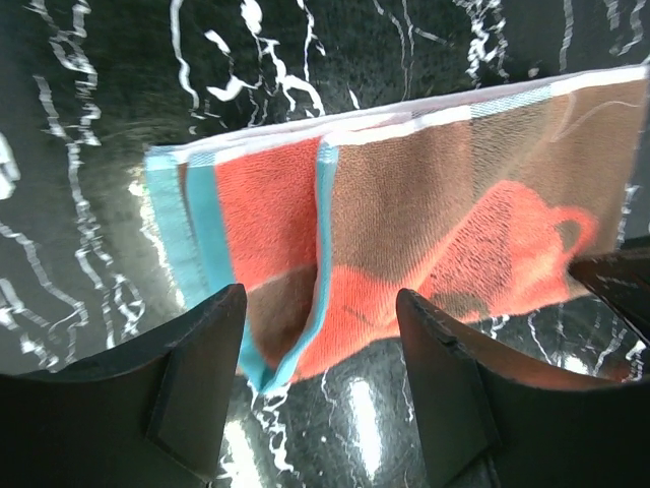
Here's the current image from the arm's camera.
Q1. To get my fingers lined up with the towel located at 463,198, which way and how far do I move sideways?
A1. Best guess: 6.8 cm right.

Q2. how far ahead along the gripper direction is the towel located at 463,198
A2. Roughly 6.0 cm ahead of the tips.

